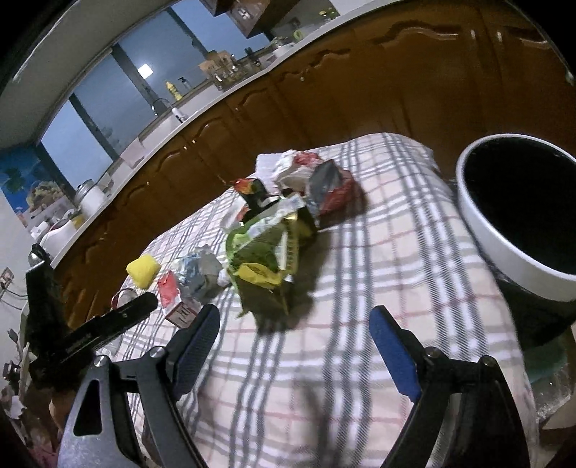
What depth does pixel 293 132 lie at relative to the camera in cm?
142.8

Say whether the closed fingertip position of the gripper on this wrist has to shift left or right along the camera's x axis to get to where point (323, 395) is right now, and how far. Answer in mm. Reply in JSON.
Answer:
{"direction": "right", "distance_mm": 20}

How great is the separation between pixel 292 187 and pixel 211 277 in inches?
5.80

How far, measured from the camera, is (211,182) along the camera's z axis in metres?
1.410

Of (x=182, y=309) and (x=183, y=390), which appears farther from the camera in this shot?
(x=182, y=309)

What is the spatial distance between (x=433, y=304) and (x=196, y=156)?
1.515 m

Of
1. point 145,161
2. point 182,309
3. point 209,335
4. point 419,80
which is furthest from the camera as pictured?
point 145,161

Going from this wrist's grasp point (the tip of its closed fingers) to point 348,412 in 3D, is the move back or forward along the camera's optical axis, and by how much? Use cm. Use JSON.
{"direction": "back", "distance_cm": 1.9}

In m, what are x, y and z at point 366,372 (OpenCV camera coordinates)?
(0.046, 0.078, 0.117)

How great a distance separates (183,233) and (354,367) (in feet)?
1.624

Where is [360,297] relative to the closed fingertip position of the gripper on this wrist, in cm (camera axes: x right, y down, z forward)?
(5.3, 0.3, 3.8)

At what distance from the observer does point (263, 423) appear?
0.418 feet

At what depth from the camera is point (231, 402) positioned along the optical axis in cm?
15.3

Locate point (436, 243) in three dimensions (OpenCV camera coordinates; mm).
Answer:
(116, -3, 154)

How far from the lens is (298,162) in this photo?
9.40 inches

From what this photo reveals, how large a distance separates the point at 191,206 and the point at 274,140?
2.435ft

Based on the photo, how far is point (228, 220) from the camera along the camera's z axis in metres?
0.329

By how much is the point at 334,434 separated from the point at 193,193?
1.558 m

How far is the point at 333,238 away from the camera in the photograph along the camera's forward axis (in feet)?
0.736

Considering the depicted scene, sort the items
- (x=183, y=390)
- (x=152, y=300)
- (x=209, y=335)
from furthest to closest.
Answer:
(x=152, y=300), (x=209, y=335), (x=183, y=390)

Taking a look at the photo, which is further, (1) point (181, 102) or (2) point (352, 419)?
(1) point (181, 102)

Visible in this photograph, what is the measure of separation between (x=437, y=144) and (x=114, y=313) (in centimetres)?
88.0

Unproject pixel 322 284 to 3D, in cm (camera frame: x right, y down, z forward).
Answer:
(2.6, 3.3, 19.5)

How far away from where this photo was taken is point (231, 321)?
0.736ft

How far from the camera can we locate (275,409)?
5.21 inches

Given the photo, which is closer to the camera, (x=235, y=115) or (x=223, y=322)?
(x=223, y=322)

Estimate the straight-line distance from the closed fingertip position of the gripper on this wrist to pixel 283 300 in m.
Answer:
0.067
